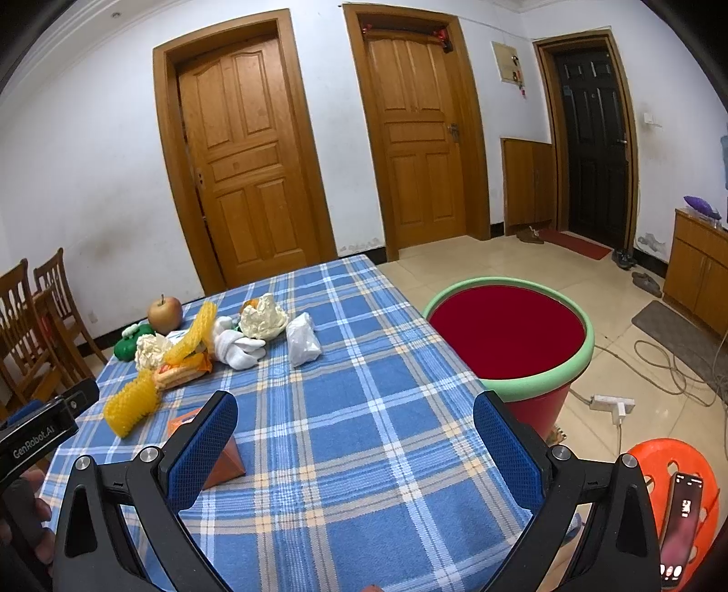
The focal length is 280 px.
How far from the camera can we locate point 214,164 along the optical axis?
5.377 ft

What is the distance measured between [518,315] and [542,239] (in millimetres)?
2160

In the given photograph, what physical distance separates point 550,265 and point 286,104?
7.084 ft

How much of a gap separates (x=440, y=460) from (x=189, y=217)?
193.7 centimetres

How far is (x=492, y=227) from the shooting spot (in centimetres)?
219.8

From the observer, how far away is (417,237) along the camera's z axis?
226.0 centimetres

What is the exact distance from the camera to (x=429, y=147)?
76.07 inches

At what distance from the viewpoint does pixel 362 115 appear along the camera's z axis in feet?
5.004

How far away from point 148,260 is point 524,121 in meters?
3.265

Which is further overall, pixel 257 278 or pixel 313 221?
pixel 257 278

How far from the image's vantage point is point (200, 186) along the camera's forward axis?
168.8 cm

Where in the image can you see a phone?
(682, 501)

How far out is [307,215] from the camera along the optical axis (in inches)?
76.27

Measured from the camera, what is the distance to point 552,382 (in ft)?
0.720

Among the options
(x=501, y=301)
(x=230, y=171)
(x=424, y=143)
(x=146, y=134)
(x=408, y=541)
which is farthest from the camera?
(x=424, y=143)

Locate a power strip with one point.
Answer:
(612,403)

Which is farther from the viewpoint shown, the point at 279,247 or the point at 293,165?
the point at 279,247

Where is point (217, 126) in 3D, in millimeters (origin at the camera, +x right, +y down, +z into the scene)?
(-1005, -1326, 1505)

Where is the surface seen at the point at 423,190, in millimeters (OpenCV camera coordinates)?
(534, -987, 2093)
